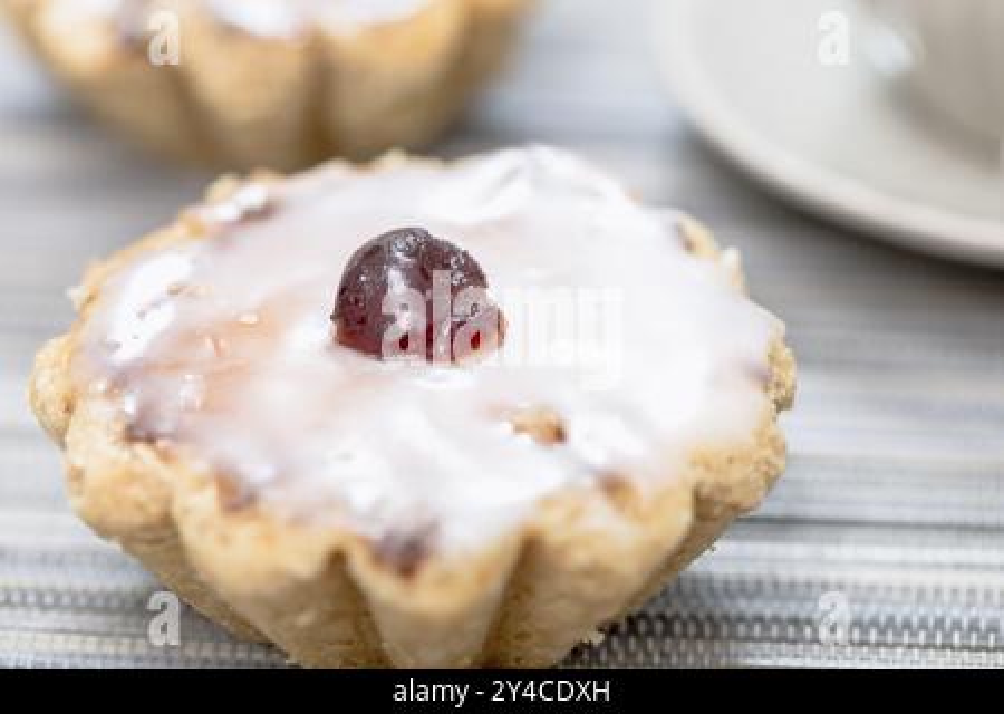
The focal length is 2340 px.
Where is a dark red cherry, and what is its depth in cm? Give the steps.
Pixel: (416, 300)
Opposite edges: (340, 286), (500, 315)
Span in the image = √((500 - 340)² + (315 - 286)²) = 163 px
Real span ≈ 1.7 cm
Depth = focal length × real span / span in the image = 2340 × 1.7 / 163 = 24.4 cm
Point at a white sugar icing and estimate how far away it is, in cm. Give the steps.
Pixel: (431, 422)
Opposite edges: (83, 349), (779, 335)
Span in the image = √((779 - 83)² + (349 - 335)²) = 696 px
Real span ≈ 7.4 cm
Depth = focal length × real span / span in the image = 2340 × 7.4 / 696 = 24.9 cm
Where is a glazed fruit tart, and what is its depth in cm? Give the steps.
Pixel: (420, 409)
Opposite edges: (39, 416), (788, 396)
Span in the image = √((788 - 39)² + (416 - 396)²) = 749 px
Real span ≈ 7.9 cm
Depth = focal length × real span / span in the image = 2340 × 7.9 / 749 = 24.7 cm
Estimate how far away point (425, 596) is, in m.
0.227
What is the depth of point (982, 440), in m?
0.288
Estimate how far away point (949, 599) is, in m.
0.265
